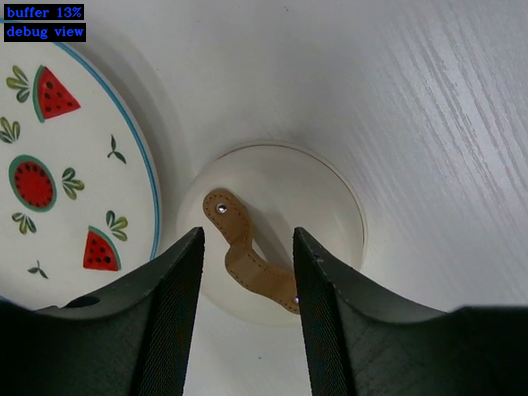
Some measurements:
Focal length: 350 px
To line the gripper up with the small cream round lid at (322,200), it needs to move 3.6 centimetres right.
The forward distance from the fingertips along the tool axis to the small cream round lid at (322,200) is 2.2 centimetres.
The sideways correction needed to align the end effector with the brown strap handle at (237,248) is 0.5 centimetres left.
